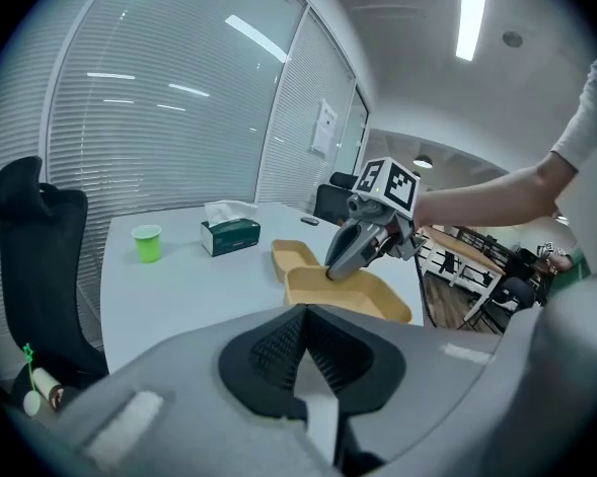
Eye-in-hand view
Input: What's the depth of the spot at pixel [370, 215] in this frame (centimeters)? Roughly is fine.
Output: Depth: 21 cm.
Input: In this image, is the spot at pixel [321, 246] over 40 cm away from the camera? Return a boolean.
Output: True
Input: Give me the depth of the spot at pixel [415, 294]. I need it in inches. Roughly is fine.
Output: Around 16 in.
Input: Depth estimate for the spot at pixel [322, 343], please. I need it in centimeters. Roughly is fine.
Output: Estimated at 9 cm.
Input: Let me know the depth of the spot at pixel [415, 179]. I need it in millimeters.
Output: Estimated at 178 mm.
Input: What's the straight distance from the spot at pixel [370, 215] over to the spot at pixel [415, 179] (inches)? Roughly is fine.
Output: Looks like 3 in.
